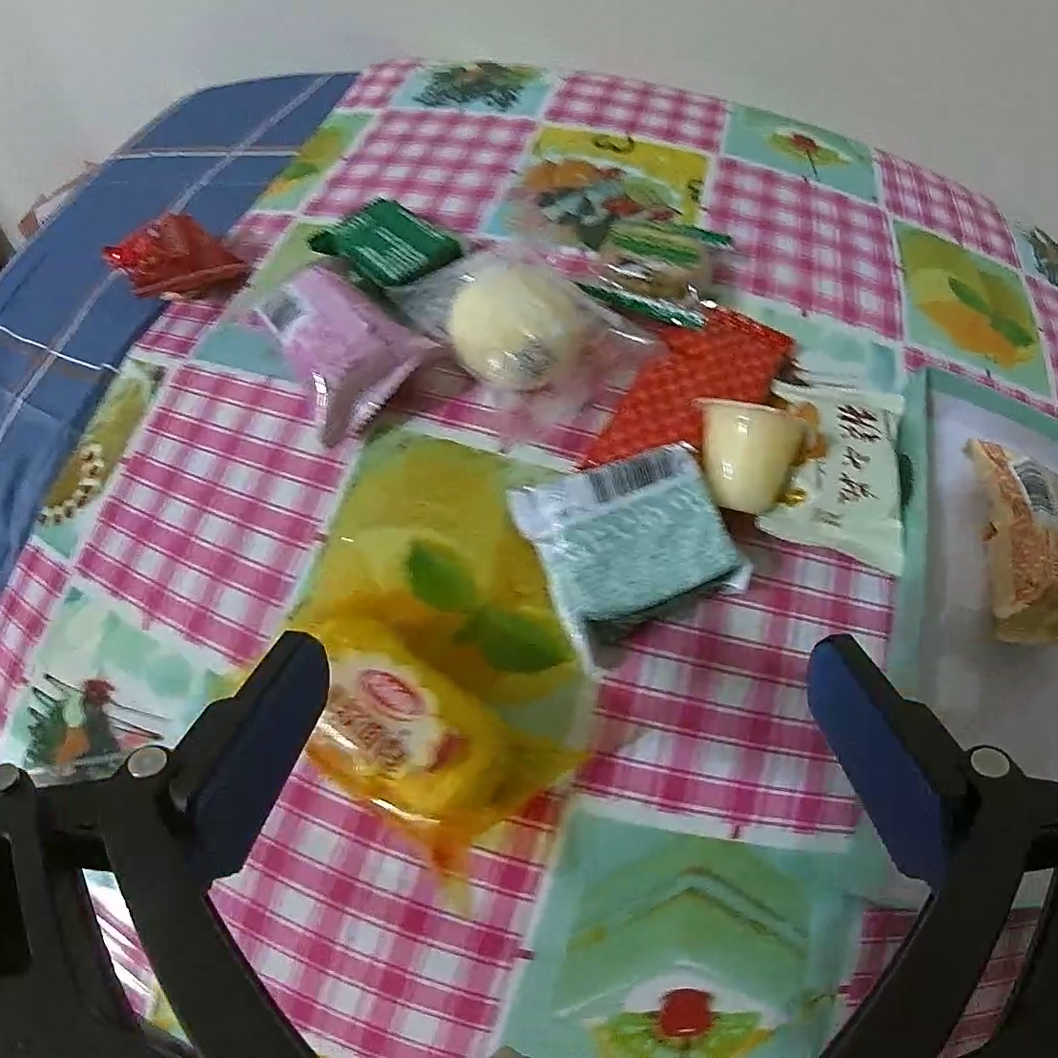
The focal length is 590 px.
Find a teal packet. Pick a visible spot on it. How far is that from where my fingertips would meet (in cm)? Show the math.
Where the fingertips would meet: pixel (562, 626), depth ≈ 13.1 cm
Teal packet: pixel (628, 548), depth ≈ 19.5 cm
Forward = object depth - fingertip depth = 19.5 - 13.1 = 6.4 cm
Right of the fingertips ≈ 2.2 cm
Down from the fingertips ≈ -1.0 cm
Total distance = √(forward² + right² + down²) = √(6.4² + 2.2² + (-1.0)²) = 6.8 cm
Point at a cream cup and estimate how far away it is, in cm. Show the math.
Location: (744, 451)
Opposite edges: (736, 510), (753, 404)
Size in the image = √((753 - 736)² + (510 - 404)²) = 107 px
True size ≈ 4.0 cm
Depth = focal length · true size / size in the image = 590 · 4.0 / 107 = 22.1 cm
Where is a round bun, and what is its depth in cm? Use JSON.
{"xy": [512, 327], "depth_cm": 22.3}
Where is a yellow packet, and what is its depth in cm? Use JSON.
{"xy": [401, 734], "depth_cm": 15.1}
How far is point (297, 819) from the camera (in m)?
0.165
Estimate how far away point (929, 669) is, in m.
0.197
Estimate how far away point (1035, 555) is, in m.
0.180
